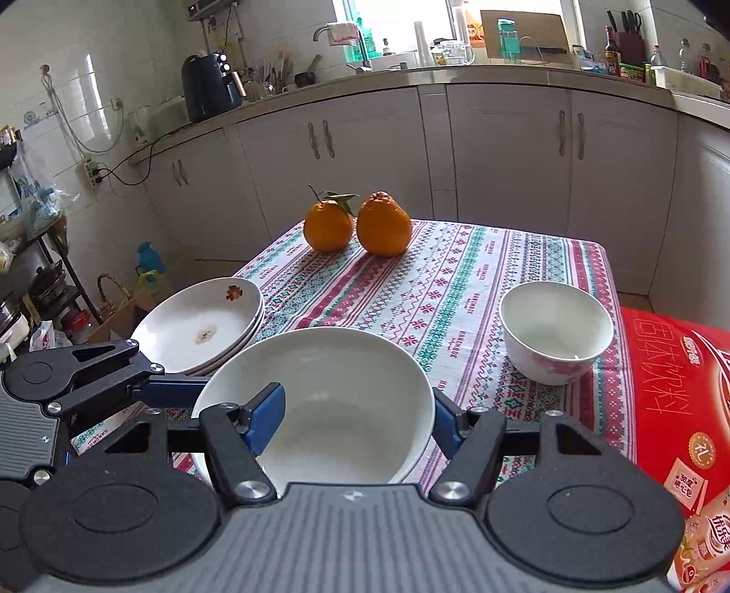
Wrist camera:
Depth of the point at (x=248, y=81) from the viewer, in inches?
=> 55.1 in
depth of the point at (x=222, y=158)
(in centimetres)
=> 129.8 cm
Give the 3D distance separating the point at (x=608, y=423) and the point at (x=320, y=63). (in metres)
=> 1.732 m
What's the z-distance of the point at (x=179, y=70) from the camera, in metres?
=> 1.427 m
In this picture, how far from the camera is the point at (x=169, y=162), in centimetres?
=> 142.1 cm
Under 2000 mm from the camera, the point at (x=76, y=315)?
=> yes
